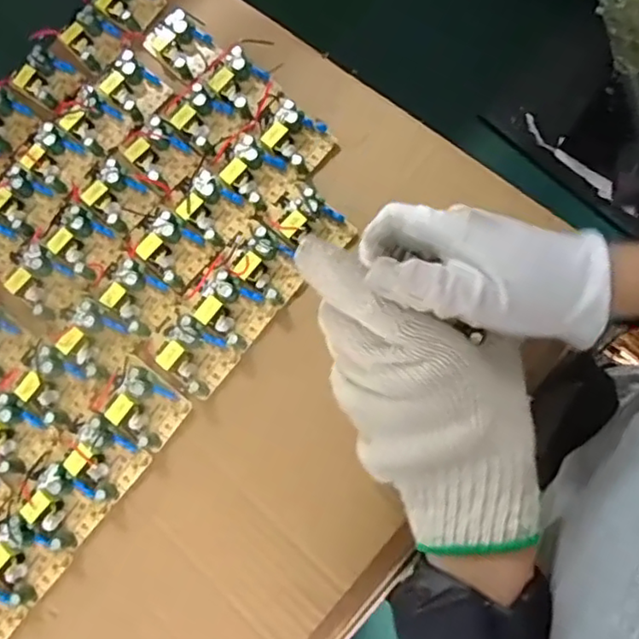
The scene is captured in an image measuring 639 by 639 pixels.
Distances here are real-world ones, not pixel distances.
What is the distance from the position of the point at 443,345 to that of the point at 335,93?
0.678ft

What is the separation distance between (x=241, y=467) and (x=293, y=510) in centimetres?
3.8

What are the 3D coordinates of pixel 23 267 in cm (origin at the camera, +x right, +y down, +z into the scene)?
(-18.2, -3.2, 37.3)

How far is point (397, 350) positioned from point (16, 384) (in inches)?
9.04

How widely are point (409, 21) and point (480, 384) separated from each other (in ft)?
1.792

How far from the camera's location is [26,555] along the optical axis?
0.356 m

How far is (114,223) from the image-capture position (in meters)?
0.381

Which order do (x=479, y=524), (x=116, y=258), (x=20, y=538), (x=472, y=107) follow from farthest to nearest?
1. (x=472, y=107)
2. (x=116, y=258)
3. (x=20, y=538)
4. (x=479, y=524)

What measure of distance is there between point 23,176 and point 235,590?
0.936 feet

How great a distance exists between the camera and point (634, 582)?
25.7cm

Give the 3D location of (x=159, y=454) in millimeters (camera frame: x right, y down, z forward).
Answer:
(-93, 78, 366)

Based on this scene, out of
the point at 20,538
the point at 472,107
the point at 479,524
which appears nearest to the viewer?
the point at 479,524

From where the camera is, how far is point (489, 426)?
0.929 ft

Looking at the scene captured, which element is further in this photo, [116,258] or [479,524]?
[116,258]

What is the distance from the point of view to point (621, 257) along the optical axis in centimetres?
31.4

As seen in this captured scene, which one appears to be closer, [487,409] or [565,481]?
[487,409]

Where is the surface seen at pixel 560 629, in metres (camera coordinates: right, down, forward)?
(0.100, 0.128, 0.276)

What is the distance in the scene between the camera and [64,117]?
397 millimetres

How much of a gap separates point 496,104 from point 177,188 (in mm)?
466

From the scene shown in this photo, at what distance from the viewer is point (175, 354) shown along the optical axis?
358 millimetres

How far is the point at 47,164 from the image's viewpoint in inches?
15.59

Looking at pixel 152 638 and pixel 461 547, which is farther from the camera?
pixel 152 638

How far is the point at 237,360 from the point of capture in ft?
1.217
